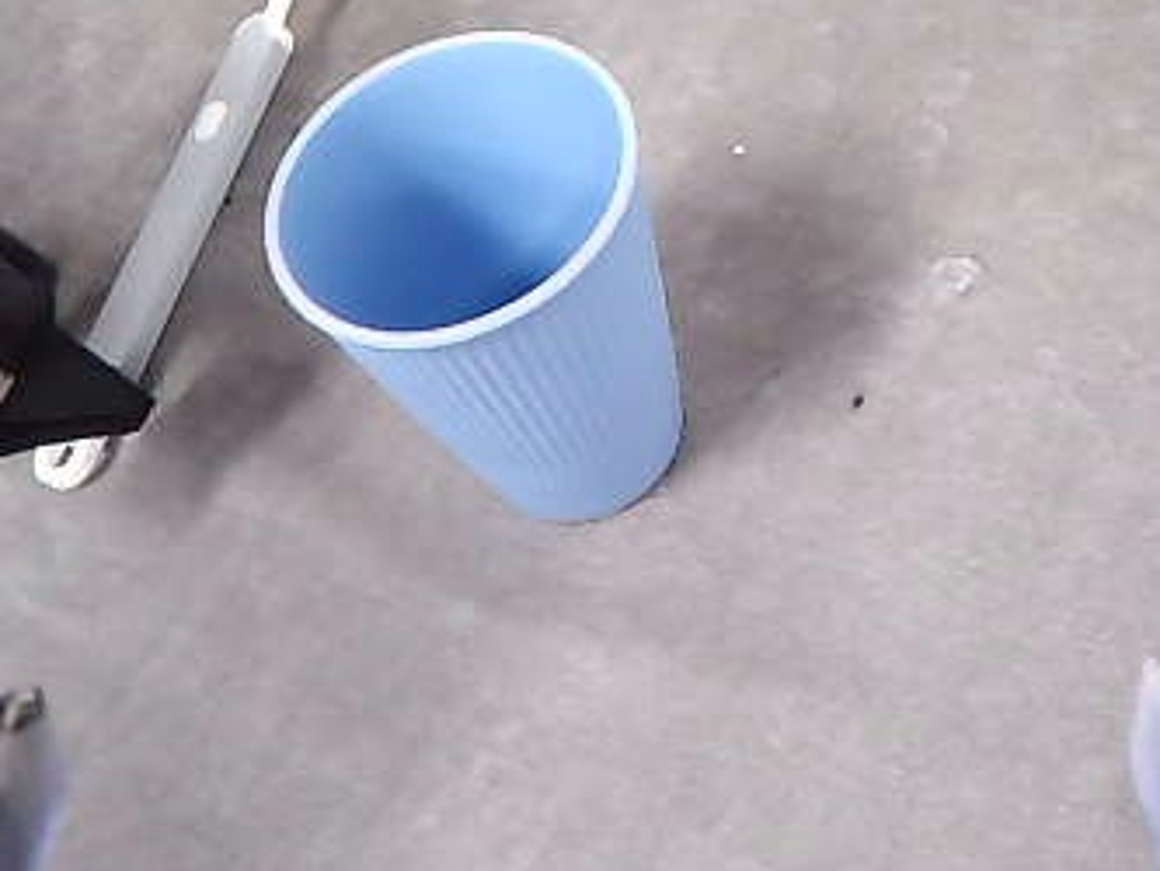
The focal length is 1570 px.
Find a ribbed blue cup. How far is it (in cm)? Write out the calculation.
Position in the image: (458, 207)
Edge pixels: (425, 46), (506, 495)
Size in pixels = sqrt((506 - 425)^2 + (495 - 46)^2) = 456 px
Physical size: about 10.8 cm
Distance from the camera = focal length * physical size / size in pixels = 1570 * 10.8 / 456 = 37.2 cm
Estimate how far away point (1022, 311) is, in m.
0.40
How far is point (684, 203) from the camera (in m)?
0.45
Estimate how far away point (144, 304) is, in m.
0.47
